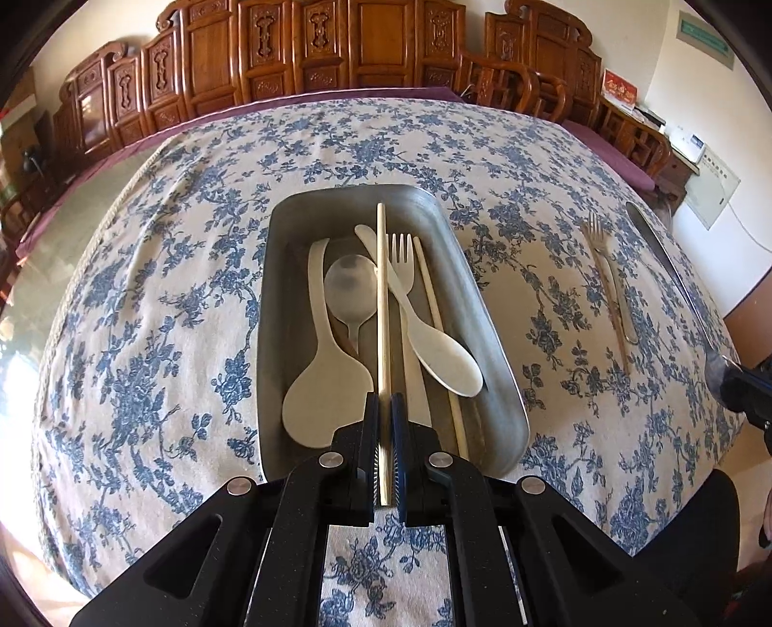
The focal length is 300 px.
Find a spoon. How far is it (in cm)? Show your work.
Location: (350, 290)
Endpoints: (351, 253), (351, 348)
Apparent size = 348 - 253 = 95 px
Real size ≈ 6.8 cm
Depth = focal length * real size / apparent size = 300 * 6.8 / 95 = 21.5 cm
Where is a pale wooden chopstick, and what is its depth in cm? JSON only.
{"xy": [382, 290], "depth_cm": 15.7}
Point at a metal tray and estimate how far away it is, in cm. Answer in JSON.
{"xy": [270, 290], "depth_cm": 16.6}
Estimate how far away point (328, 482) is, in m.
0.074
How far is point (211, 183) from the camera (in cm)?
30.9
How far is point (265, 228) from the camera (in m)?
0.259
